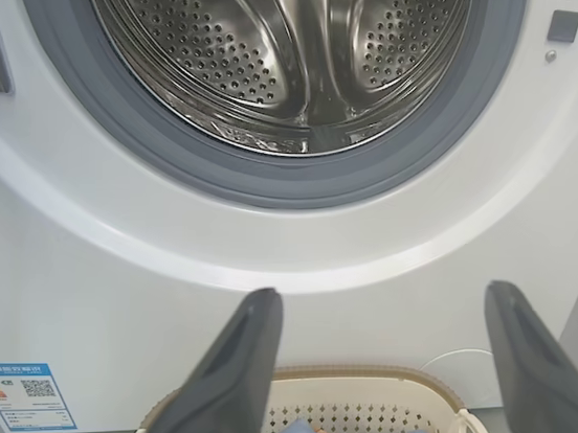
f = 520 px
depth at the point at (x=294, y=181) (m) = 0.413
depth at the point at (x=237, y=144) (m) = 0.437
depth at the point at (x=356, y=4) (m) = 0.615
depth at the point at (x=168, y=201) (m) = 0.421
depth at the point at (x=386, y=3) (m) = 0.615
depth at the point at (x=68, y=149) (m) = 0.394
